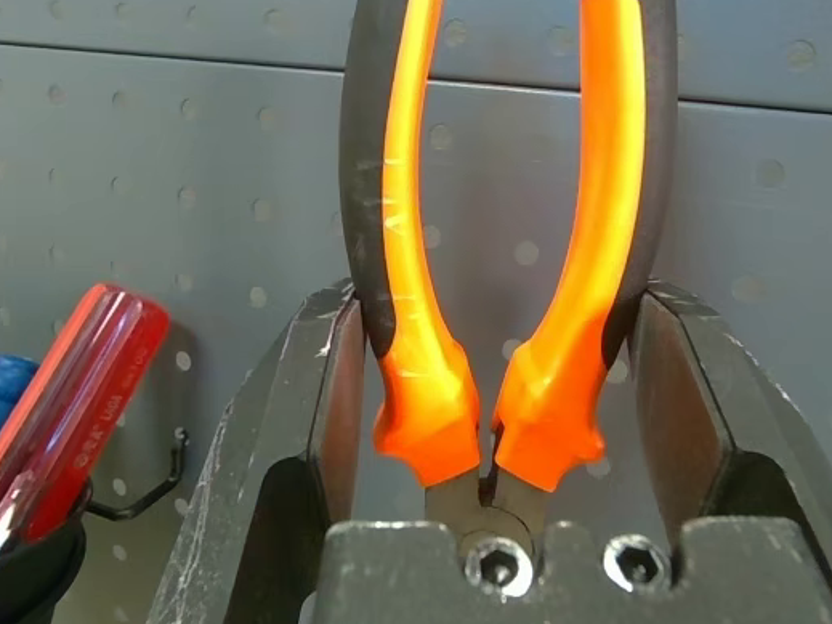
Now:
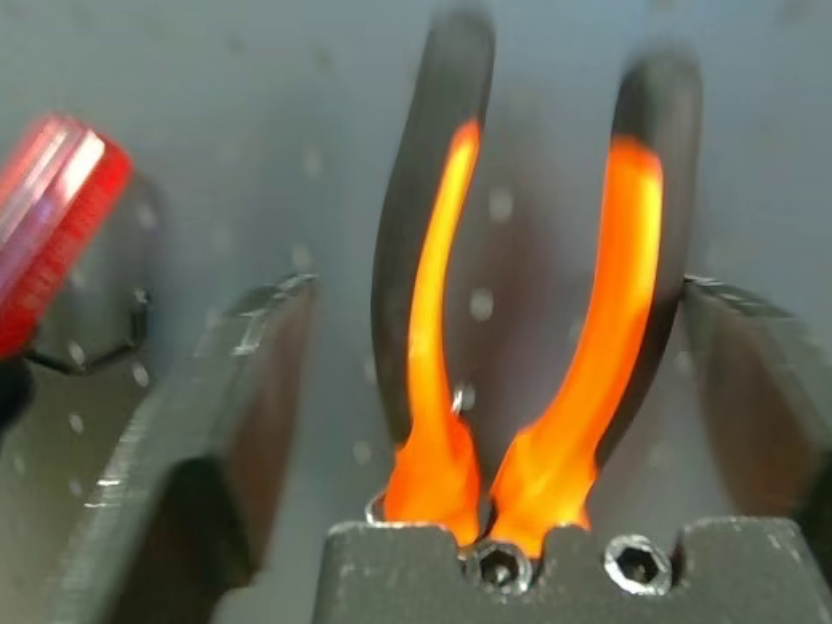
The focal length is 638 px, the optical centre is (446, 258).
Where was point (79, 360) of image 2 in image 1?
[122, 494]
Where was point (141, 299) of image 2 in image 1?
[179, 435]
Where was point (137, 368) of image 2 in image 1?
[177, 500]
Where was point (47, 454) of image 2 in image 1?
[91, 586]
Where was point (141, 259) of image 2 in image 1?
[179, 397]
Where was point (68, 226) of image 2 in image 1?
[115, 382]
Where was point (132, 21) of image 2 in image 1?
[165, 183]
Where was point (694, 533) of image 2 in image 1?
on the gripper
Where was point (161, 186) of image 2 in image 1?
[196, 331]
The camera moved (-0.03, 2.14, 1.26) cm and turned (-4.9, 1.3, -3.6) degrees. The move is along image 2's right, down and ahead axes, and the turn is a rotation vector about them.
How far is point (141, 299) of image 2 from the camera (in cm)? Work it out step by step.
Match in image 1: (179, 435)
Lens distortion: small
With the camera's turn undone = (179, 435) rotated by (4.9, -1.3, 3.6) degrees = (158, 362)
Shift in y = 362 − 299 = 63 px
Pixels from centre = 362 − 258 = 104 px
Depth = (focal length × move down − pixels from centre × move ahead) ÷ shift = (638 × 2.14 − 104 × 1.26) ÷ 63 = (1365.32 − 131.04) ÷ 63 = 1234.28 ÷ 63 = 19.6 cm
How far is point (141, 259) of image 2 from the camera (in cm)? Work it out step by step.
Match in image 1: (179, 397)
Lens distortion: small
With the camera's turn undone = (179, 397) rotated by (4.9, -1.3, 3.6) degrees = (159, 325)
Shift in y = 325 − 259 = 66 px
Pixels from centre = 325 − 258 = 67 px
Depth = (focal length × move down − pixels from centre × move ahead) ÷ shift = (638 × 2.14 − 67 × 1.26) ÷ 66 = (1365.32 − 84.42) ÷ 66 = 1280.9 ÷ 66 = 19.4 cm
